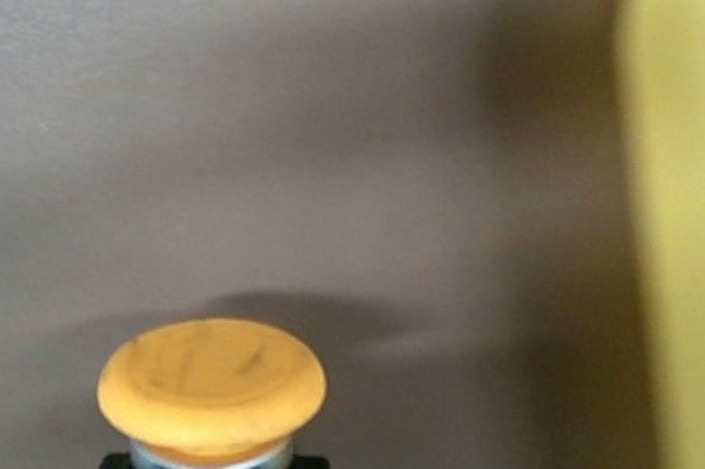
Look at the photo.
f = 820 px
Q: From this photo, how wide is the yellow button? Measure in cm. Just the number.
A: 4
Q: Camera-to-yellow button range? Measure in cm. Just the number.
A: 14
